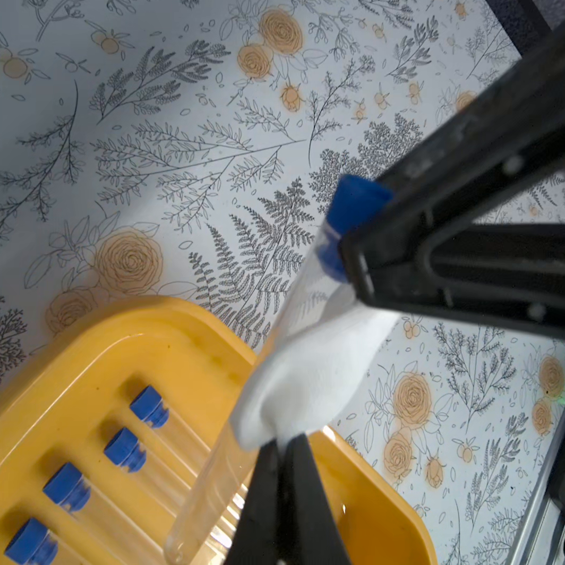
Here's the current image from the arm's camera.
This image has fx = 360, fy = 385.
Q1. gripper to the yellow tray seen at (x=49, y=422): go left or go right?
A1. left

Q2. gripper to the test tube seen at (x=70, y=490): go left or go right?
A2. left

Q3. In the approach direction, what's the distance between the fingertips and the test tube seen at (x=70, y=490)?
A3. 45 mm

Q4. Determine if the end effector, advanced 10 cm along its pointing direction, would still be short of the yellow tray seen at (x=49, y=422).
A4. no

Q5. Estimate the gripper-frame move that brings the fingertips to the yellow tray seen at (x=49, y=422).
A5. 122 mm to the left, 76 mm down and 67 mm forward

